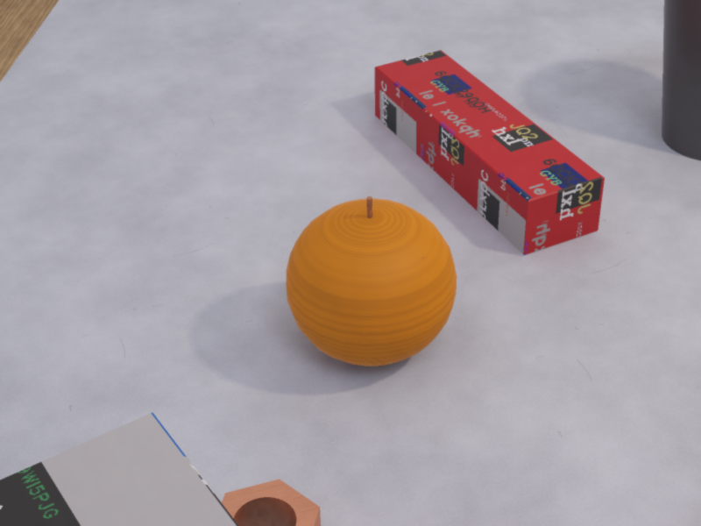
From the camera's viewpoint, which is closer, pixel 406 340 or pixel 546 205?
pixel 406 340

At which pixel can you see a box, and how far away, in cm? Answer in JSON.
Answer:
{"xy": [489, 152], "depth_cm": 63.2}

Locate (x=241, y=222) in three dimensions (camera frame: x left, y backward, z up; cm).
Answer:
(6.1, -64.6, 2.3)

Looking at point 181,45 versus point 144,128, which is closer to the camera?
point 144,128

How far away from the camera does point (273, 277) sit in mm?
605

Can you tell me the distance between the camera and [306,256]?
20.32 inches

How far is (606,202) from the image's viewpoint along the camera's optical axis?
2.145 ft

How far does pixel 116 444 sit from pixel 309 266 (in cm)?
22.6

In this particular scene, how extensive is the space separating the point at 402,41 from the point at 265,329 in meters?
0.33

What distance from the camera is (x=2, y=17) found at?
278.4 cm

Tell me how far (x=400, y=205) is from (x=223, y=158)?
20.0 cm

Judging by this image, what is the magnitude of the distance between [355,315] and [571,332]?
0.400 ft

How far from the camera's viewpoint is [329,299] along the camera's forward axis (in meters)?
0.51

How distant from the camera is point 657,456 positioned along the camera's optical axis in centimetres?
49.7

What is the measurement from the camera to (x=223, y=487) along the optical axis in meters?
0.49

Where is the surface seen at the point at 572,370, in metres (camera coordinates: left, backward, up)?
(-0.104, -0.542, -0.050)

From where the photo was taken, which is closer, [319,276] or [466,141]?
[319,276]

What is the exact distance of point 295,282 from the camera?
519mm
